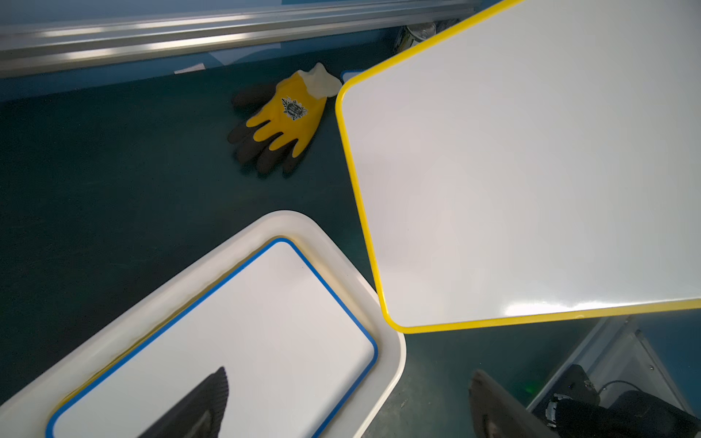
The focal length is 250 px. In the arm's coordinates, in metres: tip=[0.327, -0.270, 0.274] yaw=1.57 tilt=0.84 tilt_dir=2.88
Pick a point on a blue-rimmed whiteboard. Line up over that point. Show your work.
Blue-rimmed whiteboard: at (271, 326)
Going straight down, the gripper lands at: (294, 333)
Offset right in the image ≈ -0.030 m
Offset up in the image ≈ 0.009 m
Image right, in the arm's axes = (cos(yaw), sin(yaw)) = (cos(1.57), sin(1.57)) = (0.001, 1.000)
Image up, in the arm's axes = (-sin(yaw), cos(yaw)) = (-1.000, 0.001)
Move = offset right * image right + offset up * image up = -0.030 * (0.001, 1.000) + 0.009 * (-1.000, 0.001) = (-0.009, -0.030) m
New position = tip + move = (0.327, -0.270) + (-0.009, -0.030) = (0.318, -0.300) m
Distance to move = sqrt((-0.009)^2 + (-0.030)^2) = 0.031 m
Lined up to begin with (within 0.02 m)? 0.031 >= 0.02, so no
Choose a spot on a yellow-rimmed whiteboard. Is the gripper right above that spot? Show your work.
Yellow-rimmed whiteboard: at (522, 133)
Going straight down, the gripper lands at: (294, 333)
Offset right in the image ≈ 0.121 m
Offset up in the image ≈ 0.126 m
Image right, in the arm's axes = (cos(yaw), sin(yaw)) = (cos(1.57), sin(1.57)) = (0.001, 1.000)
Image up, in the arm's axes = (-sin(yaw), cos(yaw)) = (-1.000, 0.001)
Move = offset right * image right + offset up * image up = 0.121 * (0.001, 1.000) + 0.126 * (-1.000, 0.001) = (-0.126, 0.121) m
New position = tip + move = (0.327, -0.270) + (-0.126, 0.121) = (0.201, -0.149) m
Distance to move = sqrt((-0.126)^2 + 0.121^2) = 0.175 m
Lined up (within 0.02 m)? 0.175 >= 0.02, so no
